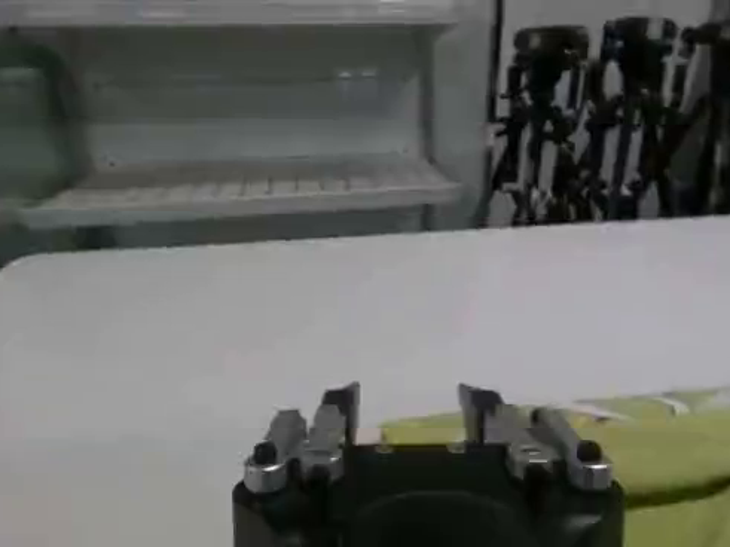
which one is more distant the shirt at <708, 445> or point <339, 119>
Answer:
point <339, 119>
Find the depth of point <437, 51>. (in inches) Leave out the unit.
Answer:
46.4
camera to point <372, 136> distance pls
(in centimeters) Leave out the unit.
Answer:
136.0
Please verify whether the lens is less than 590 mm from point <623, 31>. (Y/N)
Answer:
N
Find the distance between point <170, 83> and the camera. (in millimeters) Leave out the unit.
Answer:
1246
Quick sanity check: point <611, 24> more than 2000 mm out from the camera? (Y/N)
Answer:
N
